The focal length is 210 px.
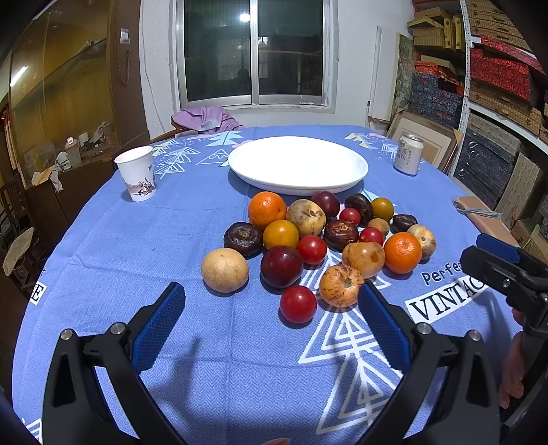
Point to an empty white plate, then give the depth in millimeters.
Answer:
[297, 164], 407 millimeters

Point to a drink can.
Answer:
(408, 154)

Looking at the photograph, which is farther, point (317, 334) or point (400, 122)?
point (400, 122)

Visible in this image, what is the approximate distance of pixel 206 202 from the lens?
311 mm

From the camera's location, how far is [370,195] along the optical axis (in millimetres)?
329

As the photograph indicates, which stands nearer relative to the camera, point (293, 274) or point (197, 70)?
point (293, 274)

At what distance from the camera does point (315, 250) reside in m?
0.206

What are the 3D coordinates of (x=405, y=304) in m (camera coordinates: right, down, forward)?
(0.134, 0.079, 0.167)

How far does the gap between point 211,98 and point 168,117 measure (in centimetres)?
35.5

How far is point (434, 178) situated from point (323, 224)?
0.404 meters

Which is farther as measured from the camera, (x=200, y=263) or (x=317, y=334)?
(x=200, y=263)

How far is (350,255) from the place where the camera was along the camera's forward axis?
7.25 inches

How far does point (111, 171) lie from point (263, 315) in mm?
1093

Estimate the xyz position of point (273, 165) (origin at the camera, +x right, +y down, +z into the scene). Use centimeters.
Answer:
(0.6, -11.8, 40.1)

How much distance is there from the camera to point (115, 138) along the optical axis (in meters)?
0.891

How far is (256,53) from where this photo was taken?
1.117m

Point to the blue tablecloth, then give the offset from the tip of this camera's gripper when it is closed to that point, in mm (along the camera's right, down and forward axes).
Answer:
[171,240], offset (-125, -16, 115)

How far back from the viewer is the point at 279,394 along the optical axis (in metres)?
0.114

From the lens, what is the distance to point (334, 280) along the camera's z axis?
165 mm

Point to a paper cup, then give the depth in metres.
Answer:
(137,173), 0.290 metres

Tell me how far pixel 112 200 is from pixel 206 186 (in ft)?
0.635
